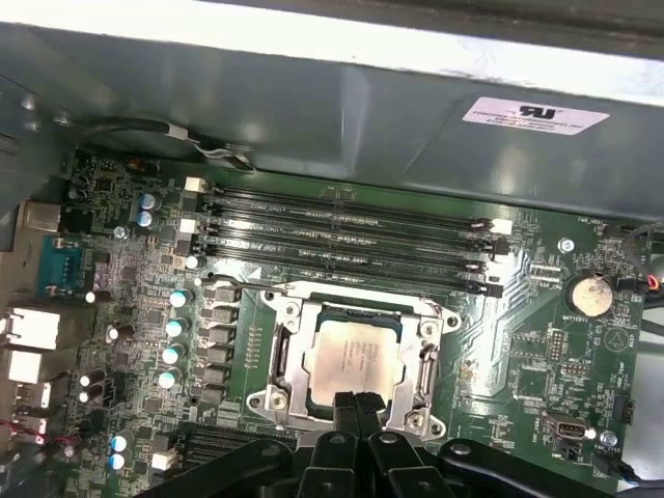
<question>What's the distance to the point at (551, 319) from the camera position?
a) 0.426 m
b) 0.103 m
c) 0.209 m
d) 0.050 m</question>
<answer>c) 0.209 m</answer>
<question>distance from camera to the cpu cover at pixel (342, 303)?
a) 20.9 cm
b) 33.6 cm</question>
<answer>a) 20.9 cm</answer>
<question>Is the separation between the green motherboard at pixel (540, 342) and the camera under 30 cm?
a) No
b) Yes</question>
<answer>b) Yes</answer>
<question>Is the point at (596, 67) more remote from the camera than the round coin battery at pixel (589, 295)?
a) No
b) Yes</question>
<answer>a) No</answer>
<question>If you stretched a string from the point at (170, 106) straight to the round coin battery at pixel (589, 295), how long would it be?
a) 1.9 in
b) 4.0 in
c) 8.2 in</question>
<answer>c) 8.2 in</answer>
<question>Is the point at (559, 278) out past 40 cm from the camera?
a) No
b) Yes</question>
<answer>a) No</answer>
